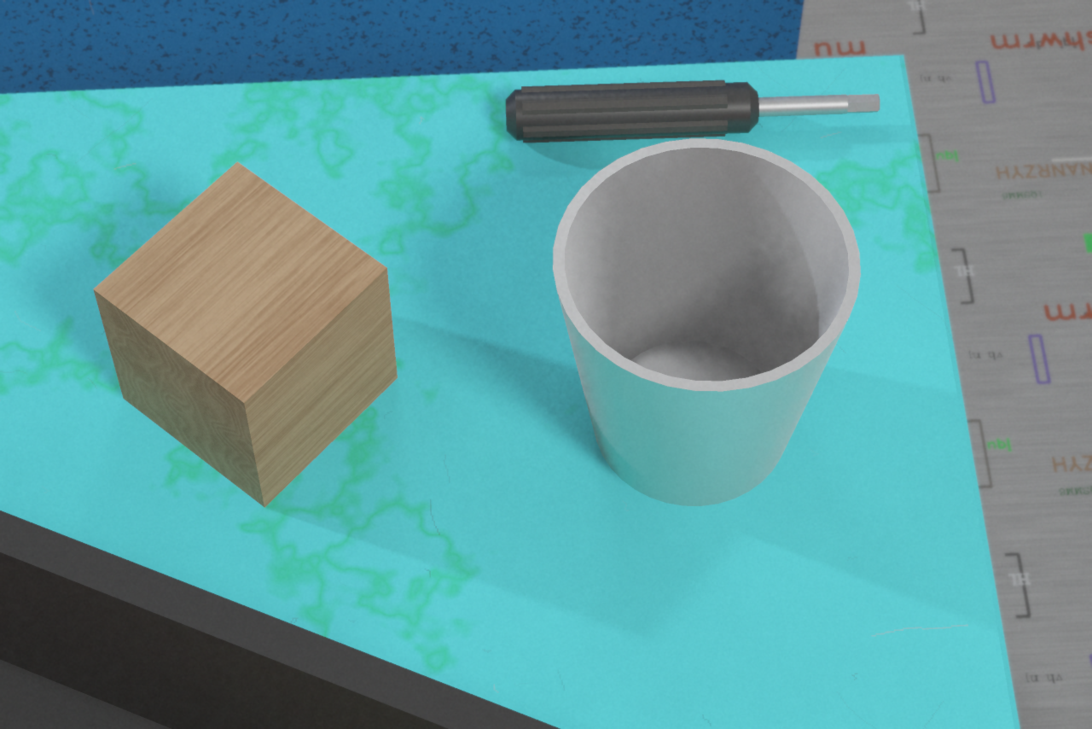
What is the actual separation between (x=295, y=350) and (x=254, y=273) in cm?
2.8

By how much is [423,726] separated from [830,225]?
0.174m

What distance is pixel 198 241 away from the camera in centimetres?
66.9

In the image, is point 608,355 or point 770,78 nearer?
point 608,355

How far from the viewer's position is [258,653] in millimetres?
582

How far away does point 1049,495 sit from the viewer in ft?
5.690

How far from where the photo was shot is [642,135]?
2.467ft

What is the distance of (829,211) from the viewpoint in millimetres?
645

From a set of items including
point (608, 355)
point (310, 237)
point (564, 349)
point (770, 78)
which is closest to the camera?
point (608, 355)

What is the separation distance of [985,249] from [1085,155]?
0.123 metres

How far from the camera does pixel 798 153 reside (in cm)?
75.6

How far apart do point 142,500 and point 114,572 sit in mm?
98

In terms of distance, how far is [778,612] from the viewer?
0.671 metres

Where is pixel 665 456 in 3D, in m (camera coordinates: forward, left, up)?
(0.659, -0.032, -0.025)

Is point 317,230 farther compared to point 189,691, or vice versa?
point 317,230

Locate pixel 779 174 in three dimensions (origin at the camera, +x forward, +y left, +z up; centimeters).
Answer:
(65.5, -6.2, 5.0)

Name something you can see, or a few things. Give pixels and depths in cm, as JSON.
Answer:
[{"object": "block", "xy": [250, 332], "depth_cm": 65.3}]

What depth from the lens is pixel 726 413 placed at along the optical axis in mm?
629
